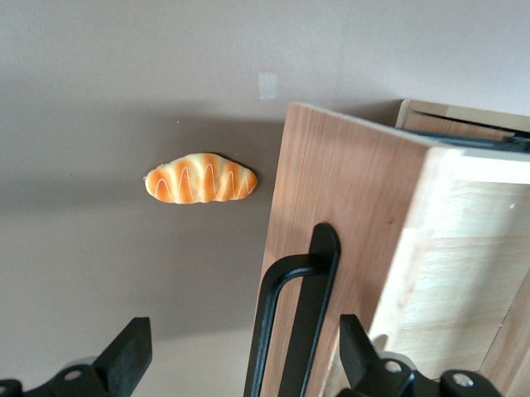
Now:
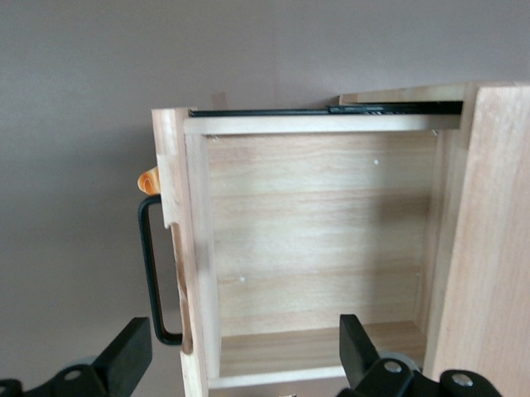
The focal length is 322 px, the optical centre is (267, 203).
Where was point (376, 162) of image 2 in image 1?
[512, 206]
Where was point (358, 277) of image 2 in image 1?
[448, 331]
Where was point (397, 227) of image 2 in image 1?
[501, 278]
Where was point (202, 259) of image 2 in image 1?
hidden
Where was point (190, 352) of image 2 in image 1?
out of view
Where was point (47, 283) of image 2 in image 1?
out of view
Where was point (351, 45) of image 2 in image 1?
[428, 41]
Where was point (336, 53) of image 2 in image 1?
[411, 47]
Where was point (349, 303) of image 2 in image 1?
[429, 358]
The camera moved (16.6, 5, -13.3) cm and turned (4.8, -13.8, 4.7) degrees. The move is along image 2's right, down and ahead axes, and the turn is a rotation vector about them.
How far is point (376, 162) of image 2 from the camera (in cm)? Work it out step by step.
In image 1: (512, 206)
Lens distortion: small
With the camera's turn undone = (512, 206) rotated by (-4.8, 13.8, -4.7) degrees = (667, 208)
Shift in x = 667 - 376 = 291 px
Pixels from centre = 667 - 267 = 400 px
Depth = (focal length * move right - pixels from centre * move ahead) / shift = (322 * 16.6 - 400 * (-13.3)) / 291 = (5345.2 - (-5320)) / 291 = 10665.2 / 291 = 36.7 cm
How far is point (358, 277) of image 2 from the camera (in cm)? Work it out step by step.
In image 1: (448, 331)
Lens distortion: small
With the camera's turn undone = (448, 331) rotated by (-4.8, 13.8, -4.7) degrees = (595, 371)
Shift in x = 595 - 358 = 237 px
Pixels from centre = 595 - 267 = 328 px
Depth = (focal length * move right - pixels from centre * move ahead) / shift = (322 * 16.6 - 328 * (-13.3)) / 237 = (5345.2 - (-4362.4)) / 237 = 9707.6 / 237 = 41.0 cm
